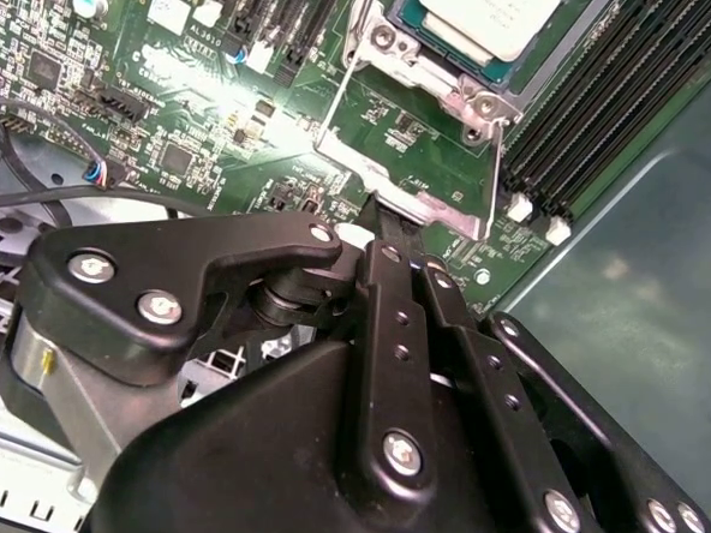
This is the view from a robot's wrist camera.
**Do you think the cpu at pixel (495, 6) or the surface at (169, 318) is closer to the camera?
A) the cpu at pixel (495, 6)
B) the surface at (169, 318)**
B) the surface at (169, 318)

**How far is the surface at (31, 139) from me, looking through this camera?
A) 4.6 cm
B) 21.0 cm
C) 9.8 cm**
B) 21.0 cm

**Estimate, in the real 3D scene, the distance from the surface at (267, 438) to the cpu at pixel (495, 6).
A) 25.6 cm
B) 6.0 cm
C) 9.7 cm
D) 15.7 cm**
D) 15.7 cm

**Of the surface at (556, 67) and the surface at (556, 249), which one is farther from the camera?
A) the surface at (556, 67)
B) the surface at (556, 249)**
B) the surface at (556, 249)

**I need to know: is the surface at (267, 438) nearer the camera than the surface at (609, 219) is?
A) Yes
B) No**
A) Yes

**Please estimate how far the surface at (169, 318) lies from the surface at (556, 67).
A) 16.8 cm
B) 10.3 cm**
A) 16.8 cm

